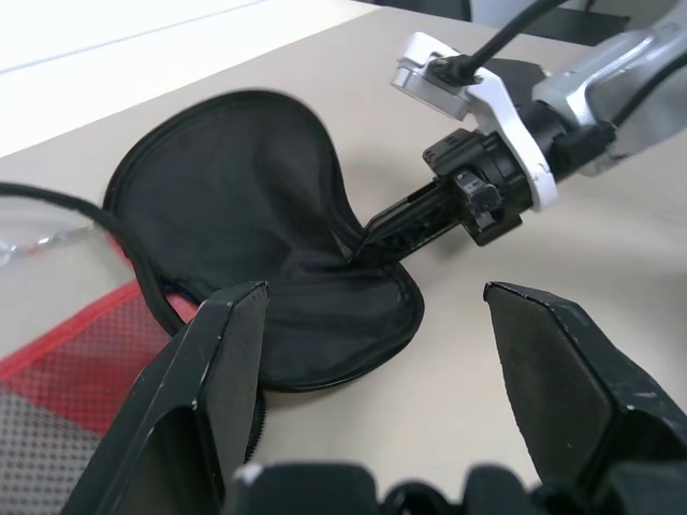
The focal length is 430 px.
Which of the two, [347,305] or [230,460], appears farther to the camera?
[347,305]

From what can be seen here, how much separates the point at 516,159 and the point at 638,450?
0.19m

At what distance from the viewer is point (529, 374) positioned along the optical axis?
0.08 metres

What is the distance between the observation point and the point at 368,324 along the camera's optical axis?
268 mm

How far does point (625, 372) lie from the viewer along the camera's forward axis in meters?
0.06

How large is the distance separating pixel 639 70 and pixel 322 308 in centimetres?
21.8

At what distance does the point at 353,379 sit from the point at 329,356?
0.066 feet

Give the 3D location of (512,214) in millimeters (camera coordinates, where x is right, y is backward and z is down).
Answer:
(96, -239, -25)

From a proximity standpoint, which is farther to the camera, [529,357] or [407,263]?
[407,263]

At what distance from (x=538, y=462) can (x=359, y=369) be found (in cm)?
17.2

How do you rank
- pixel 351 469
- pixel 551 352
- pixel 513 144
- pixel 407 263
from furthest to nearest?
1. pixel 407 263
2. pixel 513 144
3. pixel 551 352
4. pixel 351 469

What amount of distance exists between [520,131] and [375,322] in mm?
138

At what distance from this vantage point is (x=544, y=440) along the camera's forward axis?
0.08 metres

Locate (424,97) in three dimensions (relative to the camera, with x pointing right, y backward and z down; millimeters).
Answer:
(46, -239, -91)

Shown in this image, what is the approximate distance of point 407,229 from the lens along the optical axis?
0.856 feet

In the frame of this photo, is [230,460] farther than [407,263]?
No

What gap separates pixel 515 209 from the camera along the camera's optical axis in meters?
0.24

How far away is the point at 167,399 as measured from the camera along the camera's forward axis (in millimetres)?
61

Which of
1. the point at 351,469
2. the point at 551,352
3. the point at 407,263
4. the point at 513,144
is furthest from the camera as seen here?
the point at 407,263

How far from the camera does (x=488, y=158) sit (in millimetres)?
226

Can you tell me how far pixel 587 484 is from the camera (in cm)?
6.4

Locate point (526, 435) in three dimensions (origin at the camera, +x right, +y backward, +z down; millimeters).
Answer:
(36, -83, 35)

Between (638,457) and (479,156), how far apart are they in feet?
0.62
